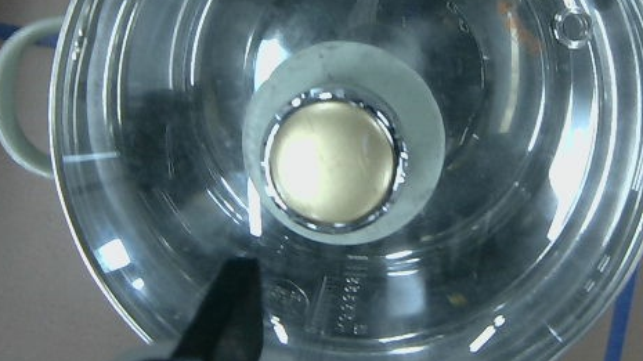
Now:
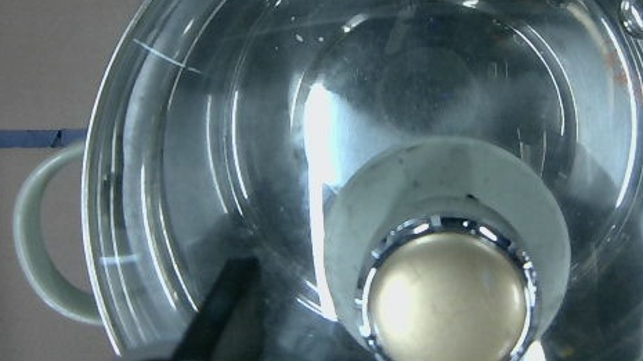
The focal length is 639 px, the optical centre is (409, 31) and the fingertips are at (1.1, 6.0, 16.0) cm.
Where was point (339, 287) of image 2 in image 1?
[252, 150]
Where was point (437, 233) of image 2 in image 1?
[337, 101]
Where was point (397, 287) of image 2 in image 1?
[296, 135]
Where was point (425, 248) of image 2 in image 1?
[324, 111]
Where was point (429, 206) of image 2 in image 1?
[335, 84]
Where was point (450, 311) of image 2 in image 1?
[333, 161]
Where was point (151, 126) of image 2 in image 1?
[124, 13]
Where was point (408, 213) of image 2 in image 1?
[318, 85]
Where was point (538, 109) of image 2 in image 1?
[461, 71]
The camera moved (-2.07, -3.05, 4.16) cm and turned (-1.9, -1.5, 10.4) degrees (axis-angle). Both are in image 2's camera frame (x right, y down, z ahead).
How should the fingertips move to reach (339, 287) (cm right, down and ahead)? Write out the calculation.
Match in image 1: (252, 150)
Lens distortion: small
With the camera's turn undone = (252, 150) rotated by (1.9, 1.5, -10.4) degrees = (292, 152)
Disparity in y = 152 - 287 = -135 px
Pixels from centre = 152 - 31 = 121 px
Depth = (focal length · move down - pixels from centre · move ahead) / disparity = (639 · (-3.05) - 121 · 4.16) / (-135) = (-1948.95 - 503.36) / (-135) = -2452.31 / (-135) = 18.2 cm
Right of the camera = (x - centre x) · depth / focal length = (339 - 409) · 18.2 / 639 = -2.0 cm
Down from the camera = (y - centre y) · depth / focal length = (287 - 31) · 18.2 / 639 = 7.3 cm
From the fingertips = (right, down, depth) - fingertips = (-2.0, 7.3, 18.2) - (1.1, 6.0, 16.0) = (-3.1, 1.3, 2.2) cm
Between the fingers? no
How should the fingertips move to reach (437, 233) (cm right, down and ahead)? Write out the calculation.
Match in image 1: (337, 101)
Lens distortion: small
With the camera's turn undone = (337, 101) rotated by (1.9, 1.5, -10.4) degrees = (366, 90)
Disparity in y = 90 - 233 = -143 px
Pixels from centre = 90 - 31 = 59 px
Depth = (focal length · move down - pixels from centre · move ahead) / disparity = (639 · (-3.05) - 59 · 4.16) / (-143) = (-1948.95 - 245.44) / (-143) = -2194.39 / (-143) = 15.3 cm
Right of the camera = (x - centre x) · depth / focal length = (437 - 409) · 15.3 / 639 = 0.7 cm
Down from the camera = (y - centre y) · depth / focal length = (233 - 31) · 15.3 / 639 = 4.8 cm
From the fingertips = (right, down, depth) - fingertips = (0.7, 4.8, 15.3) - (1.1, 6.0, 16.0) = (-0.4, -1.2, -0.7) cm
Between the fingers? maybe
